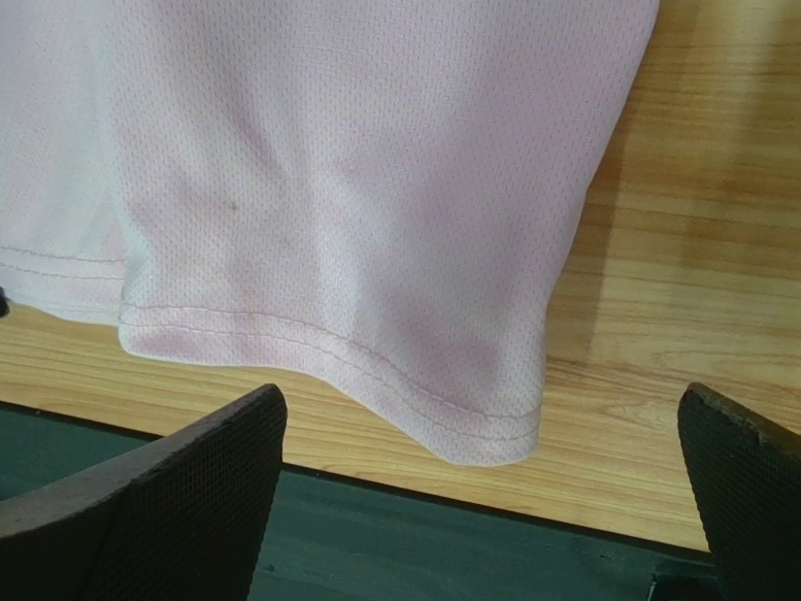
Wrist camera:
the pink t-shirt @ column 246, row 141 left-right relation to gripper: left
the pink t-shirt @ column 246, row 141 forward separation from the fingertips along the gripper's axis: 53 millimeters
